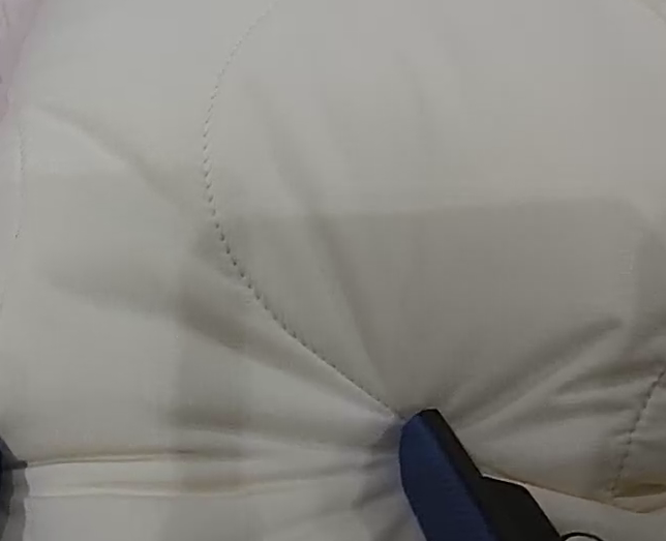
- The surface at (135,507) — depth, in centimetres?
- around 10.0 cm
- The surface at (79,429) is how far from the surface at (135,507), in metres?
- around 0.017 m
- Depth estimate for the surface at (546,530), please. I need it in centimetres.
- around 8.6 cm
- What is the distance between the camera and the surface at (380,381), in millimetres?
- around 113 mm
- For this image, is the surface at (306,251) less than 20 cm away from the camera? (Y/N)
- Y
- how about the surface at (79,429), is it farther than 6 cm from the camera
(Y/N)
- Y
